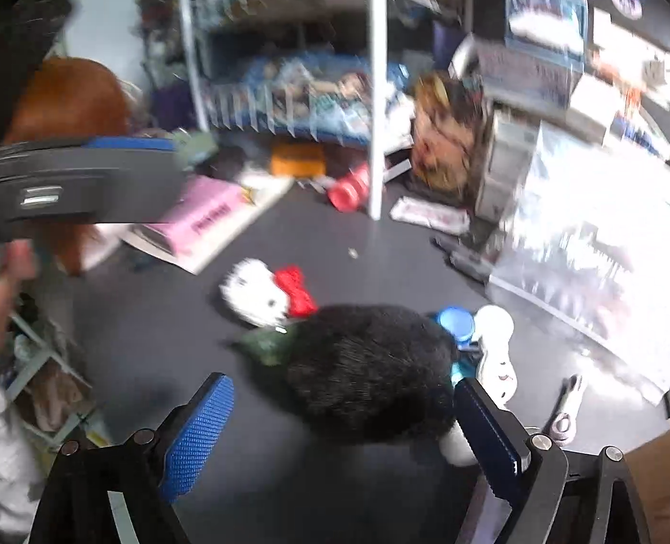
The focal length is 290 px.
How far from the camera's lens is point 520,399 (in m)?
0.158

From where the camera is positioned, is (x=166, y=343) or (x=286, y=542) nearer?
(x=286, y=542)

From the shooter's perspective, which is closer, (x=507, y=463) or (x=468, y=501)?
(x=507, y=463)

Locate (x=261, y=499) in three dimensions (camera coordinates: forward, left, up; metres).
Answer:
(0.126, 0.043, -0.127)

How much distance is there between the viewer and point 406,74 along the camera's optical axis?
0.267 m

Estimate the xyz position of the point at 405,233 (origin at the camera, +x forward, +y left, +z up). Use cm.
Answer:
(29.2, -7.2, 4.0)

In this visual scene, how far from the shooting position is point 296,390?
0.466 feet

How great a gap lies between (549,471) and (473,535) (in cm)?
6.9

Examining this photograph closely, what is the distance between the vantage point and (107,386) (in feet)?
0.573

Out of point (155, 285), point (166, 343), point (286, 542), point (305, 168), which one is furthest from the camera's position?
point (305, 168)

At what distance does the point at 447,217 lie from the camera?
0.308 metres

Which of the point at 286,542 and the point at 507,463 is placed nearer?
the point at 507,463

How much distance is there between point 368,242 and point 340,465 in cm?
20.0

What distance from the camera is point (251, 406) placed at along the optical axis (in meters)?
0.170

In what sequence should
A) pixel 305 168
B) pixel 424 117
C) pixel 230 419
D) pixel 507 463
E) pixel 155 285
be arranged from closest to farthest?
pixel 507 463, pixel 230 419, pixel 155 285, pixel 424 117, pixel 305 168

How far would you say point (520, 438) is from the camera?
2.44 inches

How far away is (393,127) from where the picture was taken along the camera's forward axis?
0.288 metres

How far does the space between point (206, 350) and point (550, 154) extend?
1.049ft

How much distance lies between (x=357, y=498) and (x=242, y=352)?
127 millimetres

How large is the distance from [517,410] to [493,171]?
9.38 inches

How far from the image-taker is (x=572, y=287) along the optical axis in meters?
0.181

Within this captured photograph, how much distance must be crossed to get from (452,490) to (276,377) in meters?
0.133

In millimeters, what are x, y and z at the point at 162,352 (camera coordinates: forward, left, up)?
(200, 138, -62)
